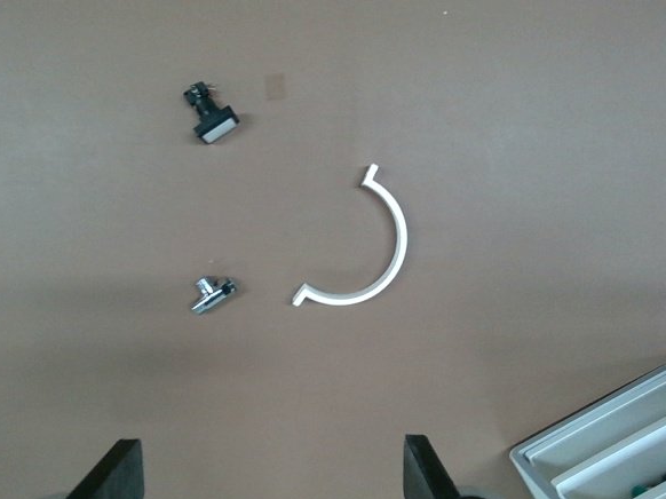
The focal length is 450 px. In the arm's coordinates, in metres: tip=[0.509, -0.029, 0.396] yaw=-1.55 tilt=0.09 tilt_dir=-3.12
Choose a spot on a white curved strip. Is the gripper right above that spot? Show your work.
White curved strip: at (306, 292)
Going straight down, the gripper lands at: (294, 271)
Offset right in the picture ≈ 0.013 m
Offset up in the picture ≈ -0.024 m
Picture right, in the arm's axes = (cos(yaw), sin(yaw)) = (cos(-1.55), sin(-1.55)) = (0.021, -1.000)
Picture up, in the arm's axes = (-sin(yaw), cos(yaw)) = (1.000, 0.021)
Move = offset right * picture right + offset up * picture up = 0.013 * (0.021, -1.000) + (-0.024) * (1.000, 0.021) = (-0.024, -0.014) m
New position = tip + move = (0.509, -0.029) + (-0.024, -0.014) = (0.485, -0.043) m
Distance to move = sqrt((-0.024)^2 + (-0.014)^2) = 0.028 m
Lined up (within 0.02 m)? 0.028 >= 0.02, so no
